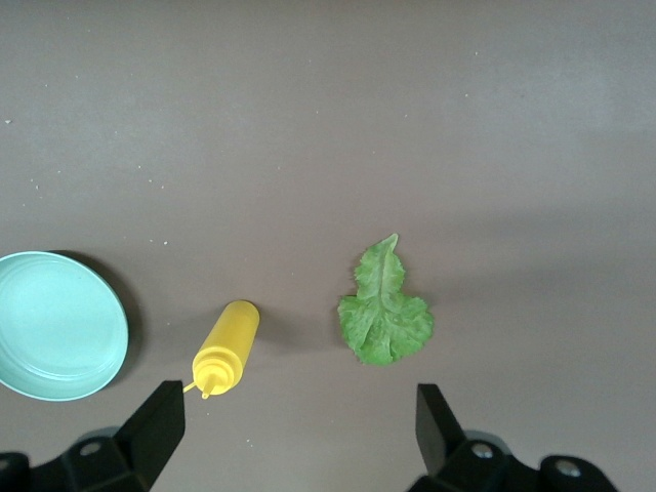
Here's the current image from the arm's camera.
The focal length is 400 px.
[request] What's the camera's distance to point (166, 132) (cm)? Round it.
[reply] 46 cm
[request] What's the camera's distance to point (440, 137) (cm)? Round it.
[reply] 46 cm
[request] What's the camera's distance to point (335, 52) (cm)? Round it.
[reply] 44 cm
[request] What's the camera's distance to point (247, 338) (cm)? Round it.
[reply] 43 cm
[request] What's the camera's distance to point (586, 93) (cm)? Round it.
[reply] 45 cm
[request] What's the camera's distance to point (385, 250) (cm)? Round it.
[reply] 48 cm
